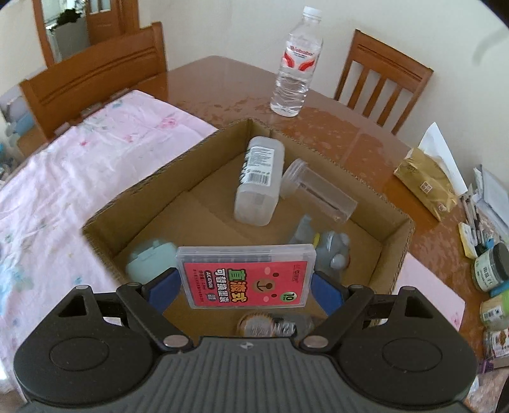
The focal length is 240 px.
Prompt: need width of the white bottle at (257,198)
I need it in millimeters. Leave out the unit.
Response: 40

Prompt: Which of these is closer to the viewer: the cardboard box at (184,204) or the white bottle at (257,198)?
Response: white bottle

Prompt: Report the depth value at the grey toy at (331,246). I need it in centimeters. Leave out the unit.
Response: 21.9

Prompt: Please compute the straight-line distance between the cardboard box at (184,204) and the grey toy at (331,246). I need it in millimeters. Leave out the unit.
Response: 169

